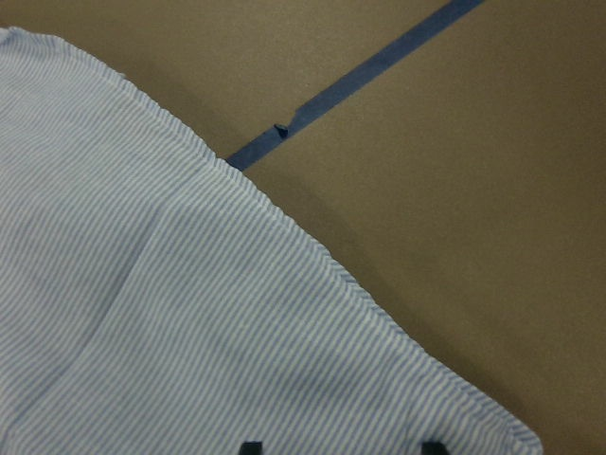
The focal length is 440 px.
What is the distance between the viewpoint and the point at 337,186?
18.6cm

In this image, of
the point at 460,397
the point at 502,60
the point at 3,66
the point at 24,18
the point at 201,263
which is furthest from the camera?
the point at 24,18

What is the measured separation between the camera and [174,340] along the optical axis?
0.164 metres

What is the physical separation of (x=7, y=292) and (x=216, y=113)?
116mm

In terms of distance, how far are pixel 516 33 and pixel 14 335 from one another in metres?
0.246

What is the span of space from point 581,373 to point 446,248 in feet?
0.204

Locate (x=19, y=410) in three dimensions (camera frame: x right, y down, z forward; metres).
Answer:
(-0.104, 0.068, 0.159)

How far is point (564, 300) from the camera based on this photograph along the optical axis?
160mm

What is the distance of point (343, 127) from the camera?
193 mm

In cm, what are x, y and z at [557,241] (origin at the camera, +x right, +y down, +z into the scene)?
(9.6, 0.6, 16.6)

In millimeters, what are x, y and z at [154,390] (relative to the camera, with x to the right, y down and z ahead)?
(-55, 60, 160)

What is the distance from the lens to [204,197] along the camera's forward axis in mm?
174

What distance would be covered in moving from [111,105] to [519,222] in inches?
7.18

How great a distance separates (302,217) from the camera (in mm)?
185

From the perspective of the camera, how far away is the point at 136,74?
22.2 cm

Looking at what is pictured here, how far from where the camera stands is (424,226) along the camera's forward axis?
0.176m

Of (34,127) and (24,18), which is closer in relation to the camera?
(34,127)

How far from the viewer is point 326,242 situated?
0.592ft

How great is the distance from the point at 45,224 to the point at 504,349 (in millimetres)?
184

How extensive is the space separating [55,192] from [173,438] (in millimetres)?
109

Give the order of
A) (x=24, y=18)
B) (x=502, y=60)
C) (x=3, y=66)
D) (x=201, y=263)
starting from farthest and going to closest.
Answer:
1. (x=24, y=18)
2. (x=3, y=66)
3. (x=502, y=60)
4. (x=201, y=263)

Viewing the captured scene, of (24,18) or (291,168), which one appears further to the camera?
(24,18)
